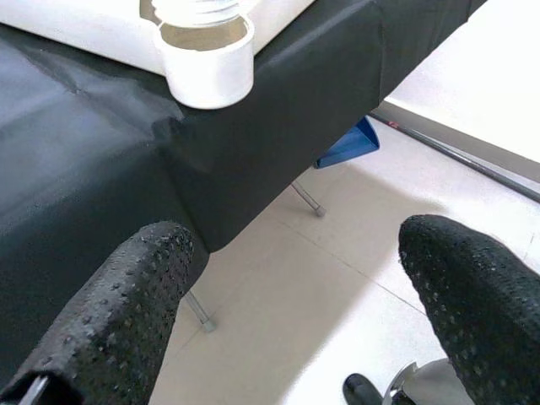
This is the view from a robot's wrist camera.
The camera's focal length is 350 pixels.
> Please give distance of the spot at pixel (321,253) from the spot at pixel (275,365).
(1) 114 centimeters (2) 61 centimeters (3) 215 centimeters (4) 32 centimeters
4
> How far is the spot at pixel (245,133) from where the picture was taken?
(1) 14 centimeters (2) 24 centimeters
2
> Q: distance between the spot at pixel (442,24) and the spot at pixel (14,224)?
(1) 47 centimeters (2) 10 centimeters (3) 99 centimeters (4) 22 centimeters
1
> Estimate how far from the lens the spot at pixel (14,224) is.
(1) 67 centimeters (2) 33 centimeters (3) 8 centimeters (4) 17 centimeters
4
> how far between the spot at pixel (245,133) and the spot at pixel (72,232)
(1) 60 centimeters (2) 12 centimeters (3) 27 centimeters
2
